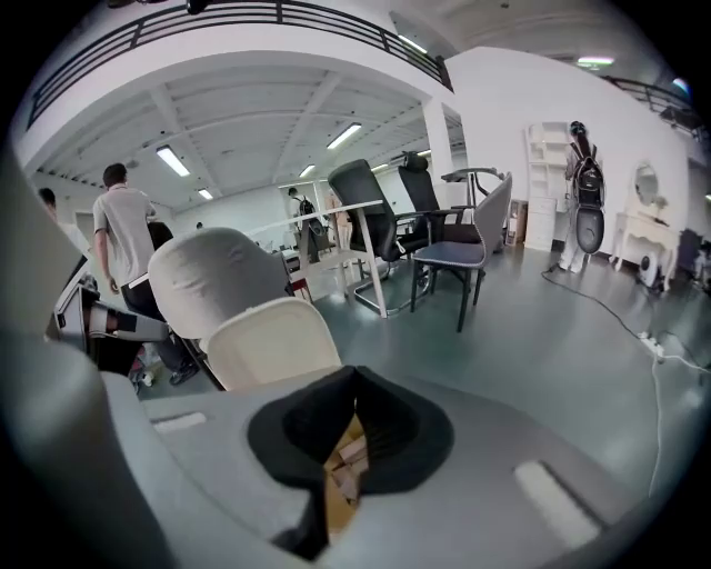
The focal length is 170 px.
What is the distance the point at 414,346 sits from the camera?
2.825 ft

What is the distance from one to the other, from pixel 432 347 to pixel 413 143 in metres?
5.56

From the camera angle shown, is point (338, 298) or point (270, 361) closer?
point (270, 361)

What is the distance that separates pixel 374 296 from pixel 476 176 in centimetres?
183.2

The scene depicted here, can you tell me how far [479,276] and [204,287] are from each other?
1321 millimetres

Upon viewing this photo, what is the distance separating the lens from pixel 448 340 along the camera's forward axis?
2.745 ft

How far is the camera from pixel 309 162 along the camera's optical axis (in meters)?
4.40

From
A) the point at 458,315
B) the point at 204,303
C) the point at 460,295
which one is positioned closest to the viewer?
the point at 204,303

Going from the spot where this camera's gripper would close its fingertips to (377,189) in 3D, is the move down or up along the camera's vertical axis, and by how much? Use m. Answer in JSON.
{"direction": "up", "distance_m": 0.560}

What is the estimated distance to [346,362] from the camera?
856 millimetres

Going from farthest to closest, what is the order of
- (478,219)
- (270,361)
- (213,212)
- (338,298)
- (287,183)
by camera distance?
1. (287,183)
2. (213,212)
3. (338,298)
4. (478,219)
5. (270,361)

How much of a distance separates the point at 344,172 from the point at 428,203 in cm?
83.1

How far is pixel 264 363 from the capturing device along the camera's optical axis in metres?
0.24

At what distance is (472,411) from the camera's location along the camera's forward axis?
0.48 meters

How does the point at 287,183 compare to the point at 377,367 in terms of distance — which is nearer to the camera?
the point at 377,367

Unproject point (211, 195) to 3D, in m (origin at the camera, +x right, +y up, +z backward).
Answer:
(-4.401, 2.788, -3.872)

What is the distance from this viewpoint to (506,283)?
3.811 feet

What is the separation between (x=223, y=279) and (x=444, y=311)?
3.899ft

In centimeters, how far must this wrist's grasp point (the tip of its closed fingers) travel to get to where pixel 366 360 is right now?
81.8

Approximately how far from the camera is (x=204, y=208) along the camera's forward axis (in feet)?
13.55

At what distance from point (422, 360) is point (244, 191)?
6.68m

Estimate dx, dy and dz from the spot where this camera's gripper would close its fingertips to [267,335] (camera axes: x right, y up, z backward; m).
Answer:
(-0.123, -0.021, -0.122)

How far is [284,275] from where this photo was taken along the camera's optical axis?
0.59m

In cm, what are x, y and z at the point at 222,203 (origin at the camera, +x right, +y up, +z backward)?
(-437.1, 270.7, -440.8)

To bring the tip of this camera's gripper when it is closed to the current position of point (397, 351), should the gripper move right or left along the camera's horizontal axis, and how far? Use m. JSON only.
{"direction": "right", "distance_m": 0.236}

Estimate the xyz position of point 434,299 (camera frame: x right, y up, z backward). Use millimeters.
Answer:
(615, -108, -1212)

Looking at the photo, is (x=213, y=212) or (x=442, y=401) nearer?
(x=442, y=401)
